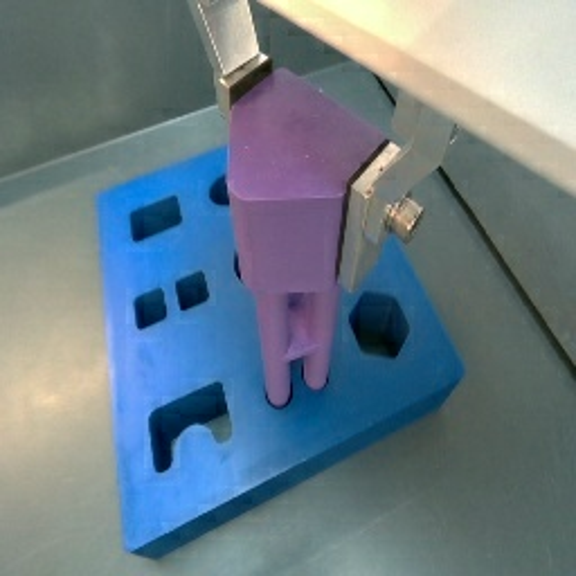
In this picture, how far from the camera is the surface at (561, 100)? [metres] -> 0.063 metres
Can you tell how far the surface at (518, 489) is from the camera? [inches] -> 9.8 inches
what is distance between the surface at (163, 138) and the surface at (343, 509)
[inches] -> 14.1 inches
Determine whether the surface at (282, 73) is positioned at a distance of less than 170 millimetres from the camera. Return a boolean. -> true
